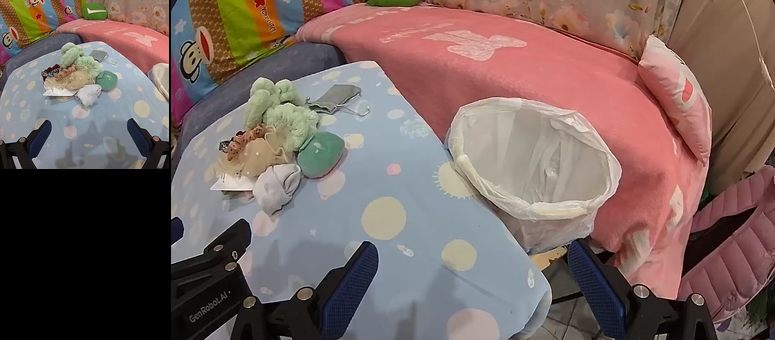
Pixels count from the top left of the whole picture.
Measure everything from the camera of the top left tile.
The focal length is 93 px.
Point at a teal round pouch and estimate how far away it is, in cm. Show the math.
Pixel: (108, 82)
Opposite edges: (97, 76), (116, 86)
Span in pixels = √((116 - 97)² + (86 - 76)²) = 21 px
Actual span ≈ 6.5 cm
Distance from the camera = focal length × actual span / span in pixels = 93 × 6.5 / 21 = 28.8 cm
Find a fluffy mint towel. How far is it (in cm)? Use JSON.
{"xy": [79, 58], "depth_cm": 26.8}
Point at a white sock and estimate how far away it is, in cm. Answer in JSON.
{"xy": [88, 96], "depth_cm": 22.8}
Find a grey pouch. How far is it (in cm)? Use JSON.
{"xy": [98, 55], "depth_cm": 38.0}
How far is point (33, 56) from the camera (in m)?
0.557
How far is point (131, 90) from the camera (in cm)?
27.2
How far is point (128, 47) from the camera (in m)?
0.461
